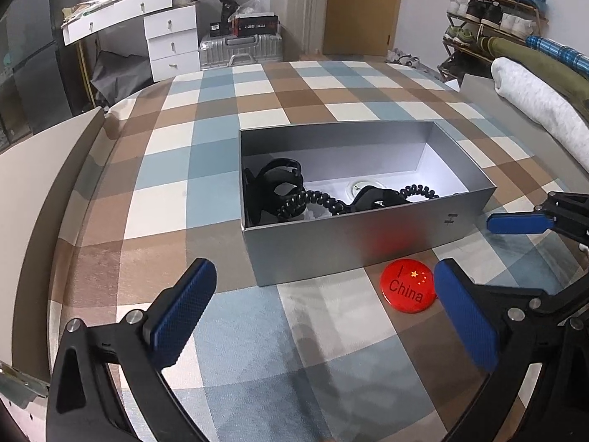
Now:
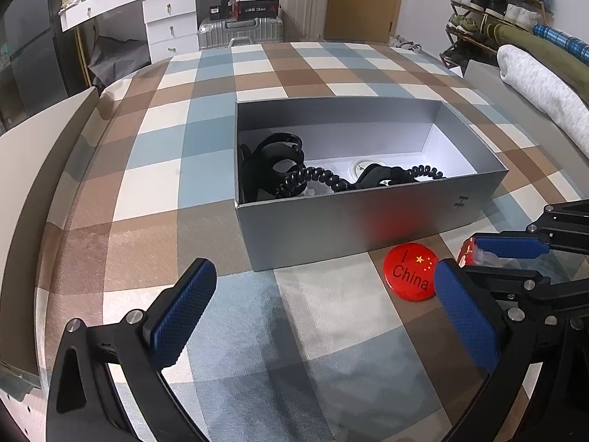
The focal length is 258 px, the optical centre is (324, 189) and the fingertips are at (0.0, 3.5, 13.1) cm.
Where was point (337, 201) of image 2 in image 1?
[334, 223]
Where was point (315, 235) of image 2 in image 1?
[315, 254]
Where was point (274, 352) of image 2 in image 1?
[278, 360]
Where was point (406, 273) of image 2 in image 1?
[401, 287]
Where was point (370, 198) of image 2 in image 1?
[365, 219]
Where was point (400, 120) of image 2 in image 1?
[395, 141]
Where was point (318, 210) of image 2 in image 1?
[317, 231]
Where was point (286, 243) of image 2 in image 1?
[287, 260]
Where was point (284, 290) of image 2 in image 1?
[287, 303]
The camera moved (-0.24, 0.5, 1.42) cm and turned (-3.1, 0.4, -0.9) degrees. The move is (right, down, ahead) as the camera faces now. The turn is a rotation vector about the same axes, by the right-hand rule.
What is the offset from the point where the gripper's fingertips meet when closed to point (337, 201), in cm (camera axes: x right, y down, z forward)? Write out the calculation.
Same point in image 1: (334, 223)
Lens distortion: small
Corrected for the turn = (334, 223) rotated by (3.1, -0.4, 0.9) degrees = (332, 209)
Disparity in y = 209 - 201 = 8 px, too small to triangulate
Estimated depth ≈ 12.0 cm
Right of the camera = (x - centre x) · depth / focal length = (337 - 324) · 12.0 / 258 = 0.6 cm
Down from the camera = (y - centre y) · depth / focal length = (201 - 189) · 12.0 / 258 = 0.6 cm
From the fingertips = (right, down, depth) - fingertips = (0.6, 0.6, 12.0) - (0.0, 3.5, 13.1) = (0.6, -2.9, -1.1) cm
If I closed now, would that point be between the fingertips? no
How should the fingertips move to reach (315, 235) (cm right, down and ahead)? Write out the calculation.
Same point in image 1: (315, 254)
Lens distortion: small
Corrected for the turn = (315, 254) rotated by (3.1, -0.4, 0.9) degrees = (312, 239)
Disparity in y = 239 - 235 = 4 px, too small to triangulate
Estimated depth ≈ 13.6 cm
Right of the camera = (x - centre x) · depth / focal length = (315 - 324) · 13.6 / 258 = -0.5 cm
Down from the camera = (y - centre y) · depth / focal length = (235 - 189) · 13.6 / 258 = 2.4 cm
From the fingertips = (right, down, depth) - fingertips = (-0.5, 2.4, 13.6) - (0.0, 3.5, 13.1) = (-0.5, -1.1, 0.5) cm
If I closed now, would that point be between the fingertips? maybe
